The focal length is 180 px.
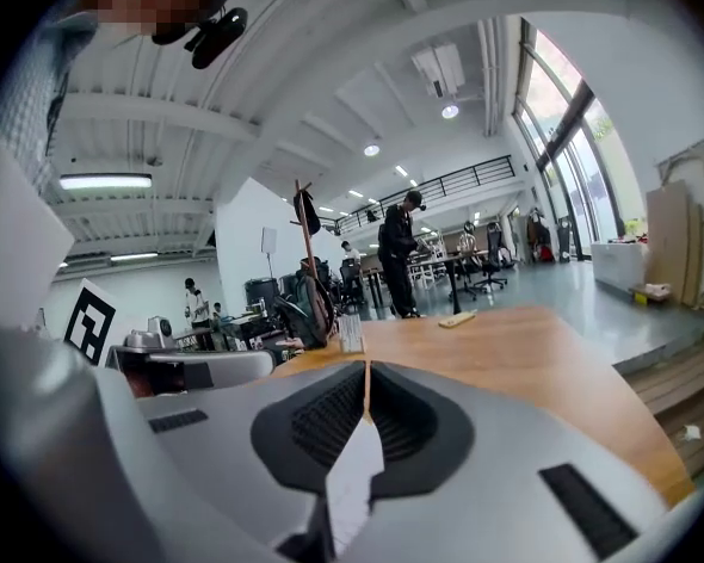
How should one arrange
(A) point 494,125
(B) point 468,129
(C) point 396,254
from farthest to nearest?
(B) point 468,129 > (A) point 494,125 > (C) point 396,254

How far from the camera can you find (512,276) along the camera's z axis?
2.917 meters

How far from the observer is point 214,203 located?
8.491 ft

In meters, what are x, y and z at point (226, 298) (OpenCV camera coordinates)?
(-2.009, 0.286, 2.596)

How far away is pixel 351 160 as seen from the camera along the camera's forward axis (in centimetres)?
561.7

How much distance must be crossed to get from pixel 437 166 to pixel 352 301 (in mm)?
5036

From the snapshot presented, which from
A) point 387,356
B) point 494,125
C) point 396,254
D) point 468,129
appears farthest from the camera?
point 468,129

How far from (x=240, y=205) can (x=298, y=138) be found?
9.033 ft

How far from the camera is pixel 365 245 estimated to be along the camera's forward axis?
667.0 cm

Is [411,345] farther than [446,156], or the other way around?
[446,156]

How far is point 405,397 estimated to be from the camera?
0.230 feet

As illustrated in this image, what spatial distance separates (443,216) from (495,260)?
11.687ft

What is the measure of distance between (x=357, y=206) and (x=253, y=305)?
6061 millimetres

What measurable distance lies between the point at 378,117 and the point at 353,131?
2.699ft

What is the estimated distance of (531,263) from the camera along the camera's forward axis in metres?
3.434

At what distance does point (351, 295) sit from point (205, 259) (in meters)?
4.117

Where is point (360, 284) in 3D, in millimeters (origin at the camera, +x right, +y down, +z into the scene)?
(194, 67, 3926)

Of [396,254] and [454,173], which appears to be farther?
[454,173]

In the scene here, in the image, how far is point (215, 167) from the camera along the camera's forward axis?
6.286 ft

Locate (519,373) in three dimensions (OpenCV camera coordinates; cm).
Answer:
(35.8, 20.7, 27.4)

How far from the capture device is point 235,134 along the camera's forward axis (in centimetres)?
136.5

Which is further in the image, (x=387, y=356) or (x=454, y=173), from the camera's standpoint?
(x=454, y=173)

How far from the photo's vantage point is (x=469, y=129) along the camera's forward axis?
3700 millimetres
